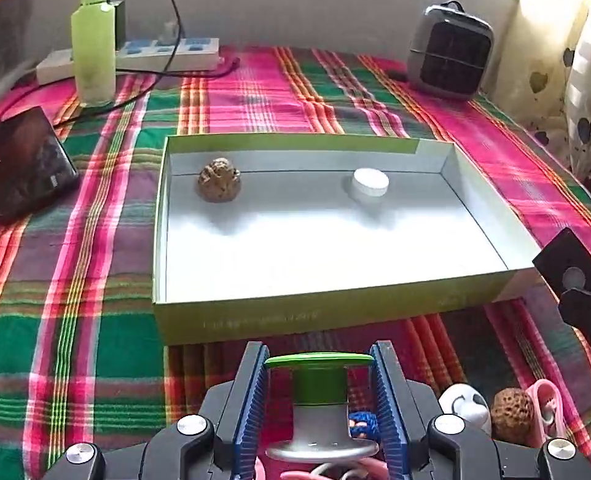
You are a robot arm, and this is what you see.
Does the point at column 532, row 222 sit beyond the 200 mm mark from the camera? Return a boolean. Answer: true
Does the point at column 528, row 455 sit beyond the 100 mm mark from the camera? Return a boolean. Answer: false
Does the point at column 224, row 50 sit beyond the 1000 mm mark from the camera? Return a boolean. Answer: false
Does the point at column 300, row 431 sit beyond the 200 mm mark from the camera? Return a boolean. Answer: false
